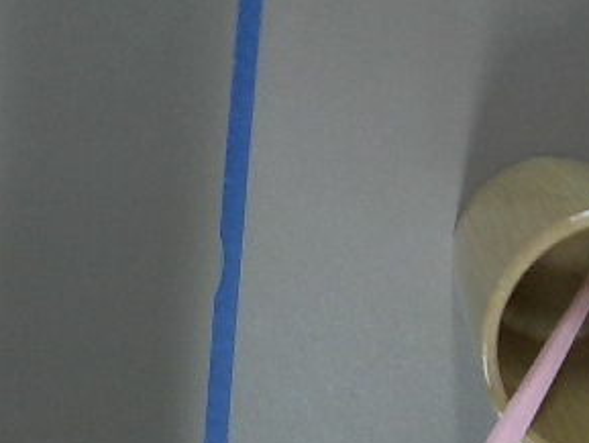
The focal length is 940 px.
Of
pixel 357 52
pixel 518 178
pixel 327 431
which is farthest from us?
pixel 327 431

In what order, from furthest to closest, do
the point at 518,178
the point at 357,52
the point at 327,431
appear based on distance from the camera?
the point at 327,431 → the point at 357,52 → the point at 518,178

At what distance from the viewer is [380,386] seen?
0.398m

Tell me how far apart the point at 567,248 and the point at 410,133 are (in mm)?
77

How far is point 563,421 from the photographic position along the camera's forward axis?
29.7cm

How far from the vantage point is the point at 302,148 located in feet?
1.265

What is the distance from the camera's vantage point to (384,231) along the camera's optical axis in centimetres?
38.7

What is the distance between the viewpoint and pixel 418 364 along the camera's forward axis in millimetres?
395

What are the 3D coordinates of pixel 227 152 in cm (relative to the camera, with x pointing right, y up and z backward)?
(-2.8, 2.9, -38.9)

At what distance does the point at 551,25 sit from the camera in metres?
0.368

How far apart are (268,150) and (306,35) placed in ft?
0.162

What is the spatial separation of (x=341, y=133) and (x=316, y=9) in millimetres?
51

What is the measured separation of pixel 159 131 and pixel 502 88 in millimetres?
141

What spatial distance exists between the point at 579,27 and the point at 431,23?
0.193 ft

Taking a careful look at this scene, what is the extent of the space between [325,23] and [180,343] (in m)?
0.147

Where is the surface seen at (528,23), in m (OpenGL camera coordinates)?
(0.094, 0.079, -0.368)

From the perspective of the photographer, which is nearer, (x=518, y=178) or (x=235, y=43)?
(x=518, y=178)

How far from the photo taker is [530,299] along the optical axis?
0.381 m

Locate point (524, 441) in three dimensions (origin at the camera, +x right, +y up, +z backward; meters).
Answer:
(0.063, -0.060, -0.263)

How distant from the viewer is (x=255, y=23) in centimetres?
38.0

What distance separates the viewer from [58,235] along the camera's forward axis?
1.319ft

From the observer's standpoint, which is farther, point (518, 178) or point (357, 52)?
point (357, 52)
